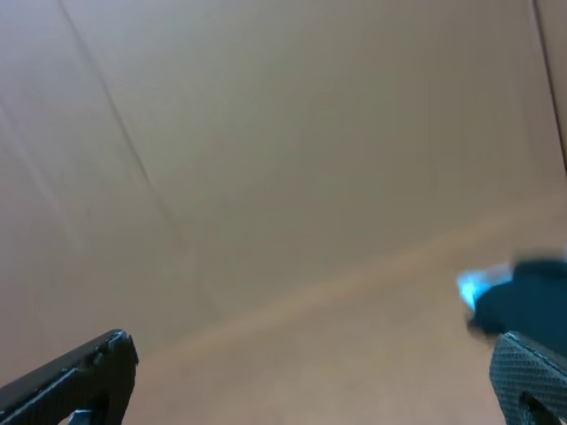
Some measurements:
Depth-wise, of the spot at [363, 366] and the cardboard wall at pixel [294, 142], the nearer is the spot at [363, 366].
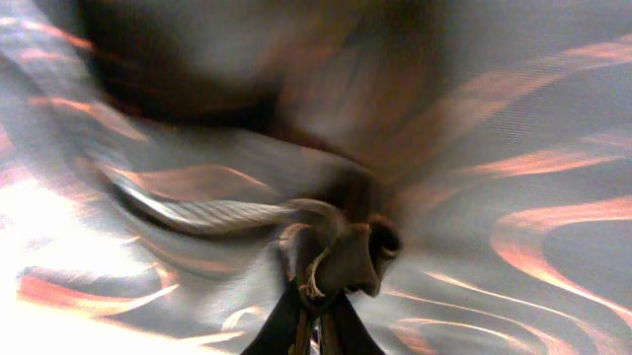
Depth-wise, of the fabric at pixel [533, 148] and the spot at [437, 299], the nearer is the fabric at pixel [533, 148].
